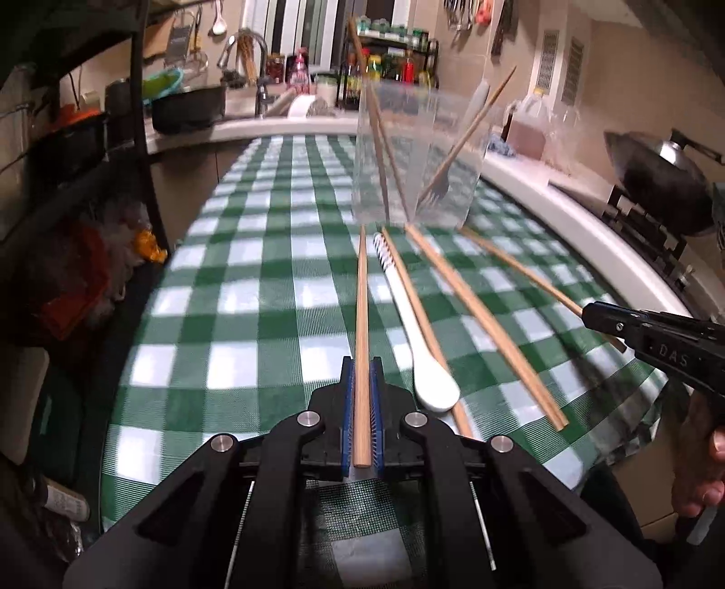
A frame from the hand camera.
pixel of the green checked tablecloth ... column 254, row 281
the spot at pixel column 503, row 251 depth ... 11 inches
